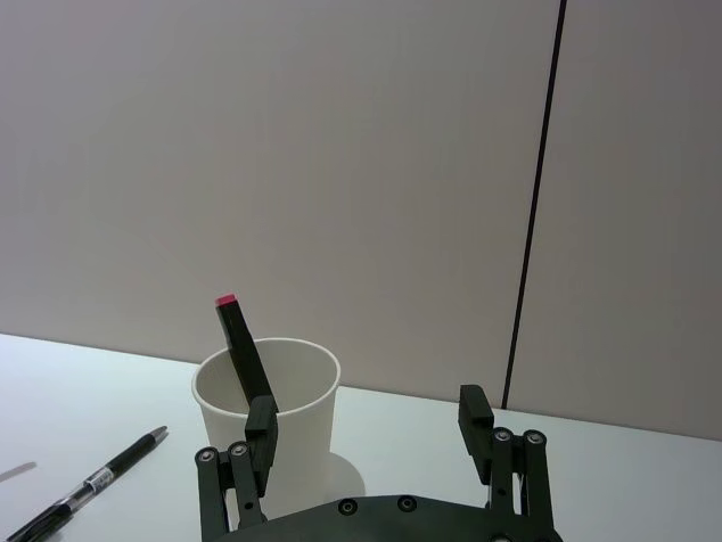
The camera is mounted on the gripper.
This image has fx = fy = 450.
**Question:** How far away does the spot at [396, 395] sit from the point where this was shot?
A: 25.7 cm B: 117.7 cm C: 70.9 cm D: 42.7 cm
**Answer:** D

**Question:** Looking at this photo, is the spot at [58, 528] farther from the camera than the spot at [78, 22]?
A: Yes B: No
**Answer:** B

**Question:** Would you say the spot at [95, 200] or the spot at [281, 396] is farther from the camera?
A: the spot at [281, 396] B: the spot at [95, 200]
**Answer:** B

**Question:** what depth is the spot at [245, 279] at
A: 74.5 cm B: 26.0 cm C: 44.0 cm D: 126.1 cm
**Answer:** C

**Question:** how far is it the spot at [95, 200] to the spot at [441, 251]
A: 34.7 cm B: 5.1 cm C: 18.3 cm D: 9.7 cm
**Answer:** A

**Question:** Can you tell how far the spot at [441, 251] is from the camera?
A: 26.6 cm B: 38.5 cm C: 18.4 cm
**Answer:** B

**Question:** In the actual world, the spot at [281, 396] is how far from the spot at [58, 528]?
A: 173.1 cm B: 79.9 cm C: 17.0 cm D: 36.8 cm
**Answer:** C

